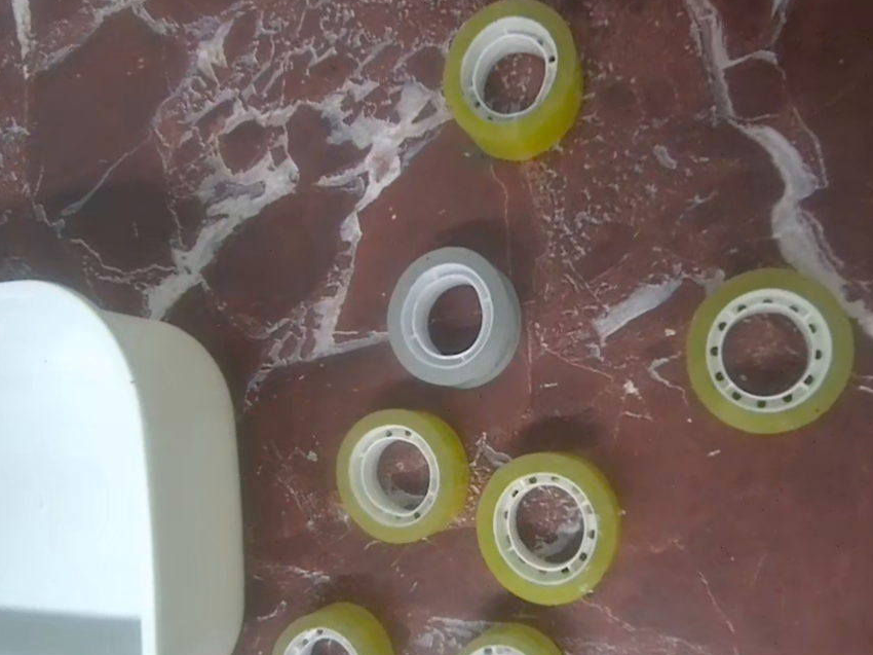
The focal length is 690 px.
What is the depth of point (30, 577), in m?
0.328
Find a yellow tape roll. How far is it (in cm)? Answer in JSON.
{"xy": [515, 26], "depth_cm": 24.9}
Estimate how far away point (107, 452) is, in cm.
31.5
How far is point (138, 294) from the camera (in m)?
0.318
